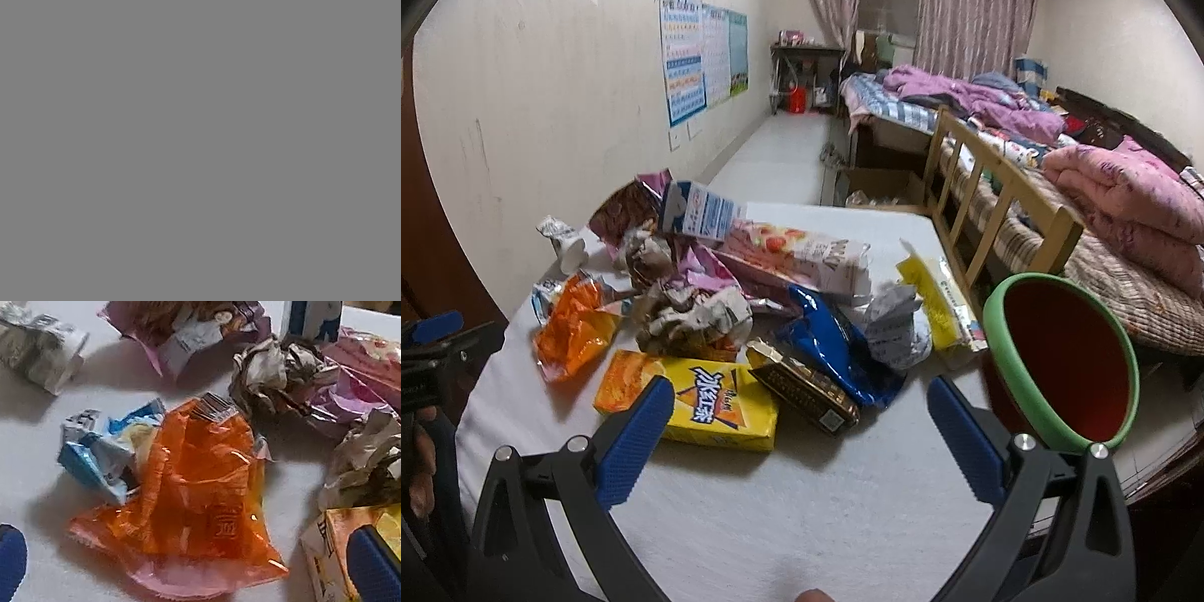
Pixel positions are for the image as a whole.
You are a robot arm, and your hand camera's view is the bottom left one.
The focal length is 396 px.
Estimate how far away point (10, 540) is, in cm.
9.7
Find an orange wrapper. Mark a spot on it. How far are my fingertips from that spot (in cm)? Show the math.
Where the fingertips would meet: pixel (187, 523), depth ≈ 13.1 cm
Orange wrapper: pixel (188, 502), depth ≈ 20.3 cm
Forward = object depth − fingertip depth = 20.3 − 13.1 = 7.2 cm
Right of the fingertips ≈ 0.0 cm
Down from the fingertips ≈ 0.8 cm
Total distance = √(forward² + right² + down²) = √(7.2² + 0.0² + 0.8²) = 7.2 cm
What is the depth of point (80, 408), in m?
0.28
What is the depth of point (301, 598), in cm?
20.8
